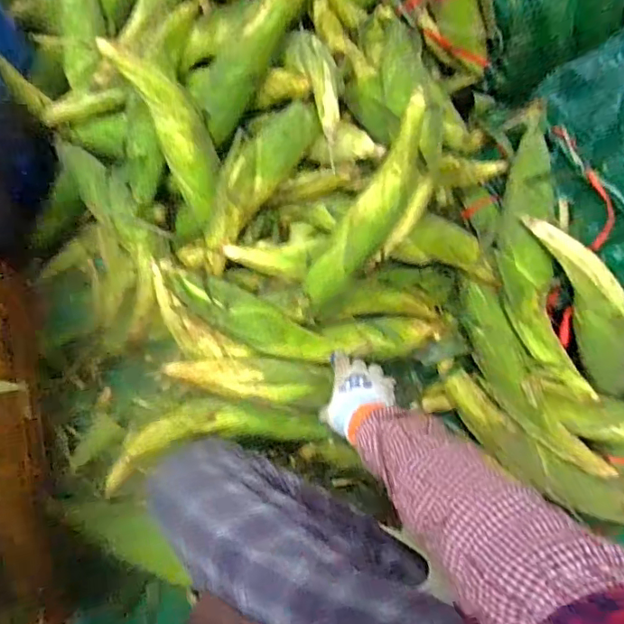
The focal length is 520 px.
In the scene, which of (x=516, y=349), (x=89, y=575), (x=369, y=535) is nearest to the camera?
(x=369, y=535)

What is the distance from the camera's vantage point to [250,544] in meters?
0.526

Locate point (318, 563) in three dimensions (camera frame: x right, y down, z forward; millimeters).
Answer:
(4, 247, 512)

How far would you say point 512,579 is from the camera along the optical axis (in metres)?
0.342

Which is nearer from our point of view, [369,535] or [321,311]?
[369,535]

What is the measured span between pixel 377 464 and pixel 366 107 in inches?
22.27

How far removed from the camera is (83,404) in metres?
0.787

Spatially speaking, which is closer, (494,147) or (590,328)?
(590,328)

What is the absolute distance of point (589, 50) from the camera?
2.713 ft

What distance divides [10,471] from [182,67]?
69.7cm

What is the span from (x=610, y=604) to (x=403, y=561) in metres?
0.348

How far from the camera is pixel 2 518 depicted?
0.598m

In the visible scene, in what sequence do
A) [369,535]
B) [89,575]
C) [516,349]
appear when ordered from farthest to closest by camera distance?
[516,349] → [89,575] → [369,535]

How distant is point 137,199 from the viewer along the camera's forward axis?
82.4 centimetres

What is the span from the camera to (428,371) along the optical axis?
0.878 m

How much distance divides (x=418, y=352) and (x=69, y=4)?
0.861 m

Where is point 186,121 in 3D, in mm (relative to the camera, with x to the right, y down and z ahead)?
(-195, -292, 788)

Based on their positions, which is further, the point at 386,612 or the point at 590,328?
the point at 590,328

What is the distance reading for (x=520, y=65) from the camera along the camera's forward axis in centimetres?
84.7

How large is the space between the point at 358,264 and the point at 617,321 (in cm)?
36.1

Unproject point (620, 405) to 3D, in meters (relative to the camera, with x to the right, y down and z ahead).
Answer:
(0.458, 0.140, 0.833)

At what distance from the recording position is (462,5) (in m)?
0.855

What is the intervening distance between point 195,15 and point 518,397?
0.831 meters
